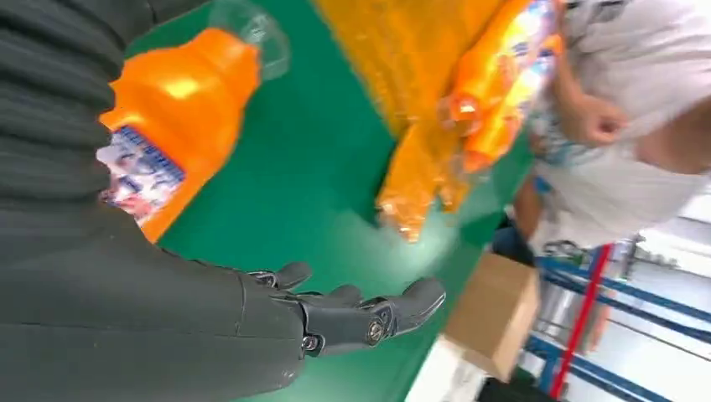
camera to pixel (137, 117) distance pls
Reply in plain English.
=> I'd say 20.0 cm.
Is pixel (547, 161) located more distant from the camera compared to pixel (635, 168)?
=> yes
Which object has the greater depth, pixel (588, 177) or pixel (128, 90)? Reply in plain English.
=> Pixel (588, 177) is deeper.
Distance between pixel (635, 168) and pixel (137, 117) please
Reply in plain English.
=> Estimated: 82.4 cm.
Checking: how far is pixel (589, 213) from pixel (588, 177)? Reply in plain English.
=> approx 9.0 cm
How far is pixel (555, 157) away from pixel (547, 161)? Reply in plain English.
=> approx 2.6 cm
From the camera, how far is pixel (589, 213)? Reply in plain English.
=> Estimated at 78.9 cm.
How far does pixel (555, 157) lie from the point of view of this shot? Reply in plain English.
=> 79.2 cm.
